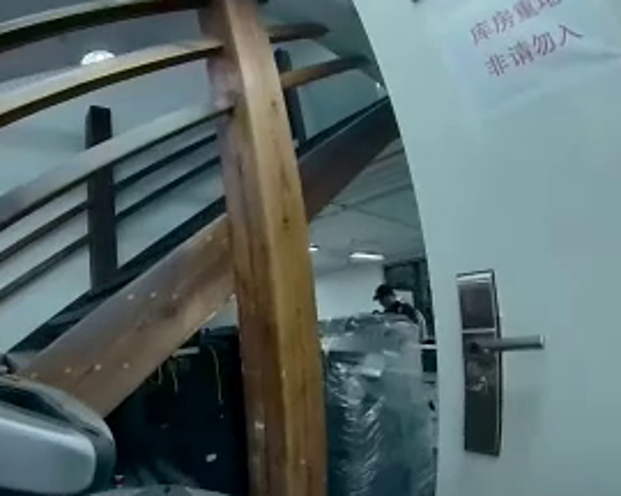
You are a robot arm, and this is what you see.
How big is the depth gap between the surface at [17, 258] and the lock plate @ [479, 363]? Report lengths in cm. 122 centimeters
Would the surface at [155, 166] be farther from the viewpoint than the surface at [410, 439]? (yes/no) Yes
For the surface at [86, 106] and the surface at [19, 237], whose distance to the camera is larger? The surface at [86, 106]
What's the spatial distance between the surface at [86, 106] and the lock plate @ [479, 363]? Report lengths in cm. 280 centimeters
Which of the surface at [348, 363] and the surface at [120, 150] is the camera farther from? The surface at [348, 363]
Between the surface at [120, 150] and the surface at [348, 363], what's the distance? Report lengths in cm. 102 centimeters
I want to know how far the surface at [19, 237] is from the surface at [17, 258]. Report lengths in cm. 15 centimeters
